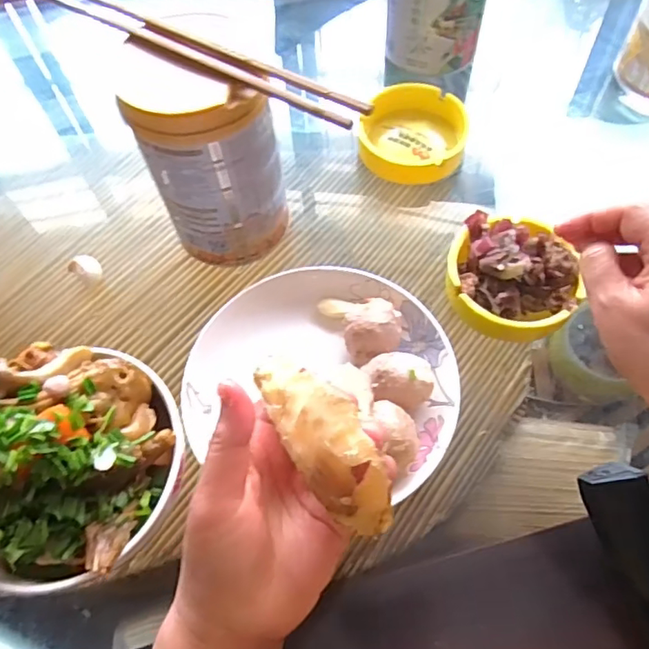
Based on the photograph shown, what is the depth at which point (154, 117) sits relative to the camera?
0.338 m

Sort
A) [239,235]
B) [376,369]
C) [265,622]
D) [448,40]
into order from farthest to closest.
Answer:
[448,40] → [239,235] → [376,369] → [265,622]

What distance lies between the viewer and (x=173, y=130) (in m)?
0.343

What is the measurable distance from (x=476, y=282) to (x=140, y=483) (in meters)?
0.267

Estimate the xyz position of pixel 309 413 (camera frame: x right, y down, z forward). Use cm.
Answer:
(-0.7, 4.0, 25.0)

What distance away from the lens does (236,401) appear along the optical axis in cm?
24.1

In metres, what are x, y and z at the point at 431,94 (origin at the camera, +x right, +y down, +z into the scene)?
(0.100, -0.215, 0.516)

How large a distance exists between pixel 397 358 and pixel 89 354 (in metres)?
0.197

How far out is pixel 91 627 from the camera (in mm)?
445

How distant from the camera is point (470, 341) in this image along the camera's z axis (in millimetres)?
510

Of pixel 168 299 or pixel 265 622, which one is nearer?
pixel 265 622

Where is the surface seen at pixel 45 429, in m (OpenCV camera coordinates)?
(-0.143, 0.054, 0.284)

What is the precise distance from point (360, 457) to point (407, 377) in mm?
136

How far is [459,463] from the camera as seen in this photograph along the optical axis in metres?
0.461

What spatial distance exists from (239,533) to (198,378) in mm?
162

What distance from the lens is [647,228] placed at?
0.307 meters

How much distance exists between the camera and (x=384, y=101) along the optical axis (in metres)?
0.524

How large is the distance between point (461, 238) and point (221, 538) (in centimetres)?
29.0

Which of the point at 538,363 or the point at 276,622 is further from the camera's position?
the point at 538,363

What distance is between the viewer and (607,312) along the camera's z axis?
1.018ft

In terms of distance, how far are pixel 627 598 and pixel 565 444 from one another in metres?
0.171

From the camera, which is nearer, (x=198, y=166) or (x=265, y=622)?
(x=265, y=622)

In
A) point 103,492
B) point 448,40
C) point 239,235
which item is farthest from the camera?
point 448,40
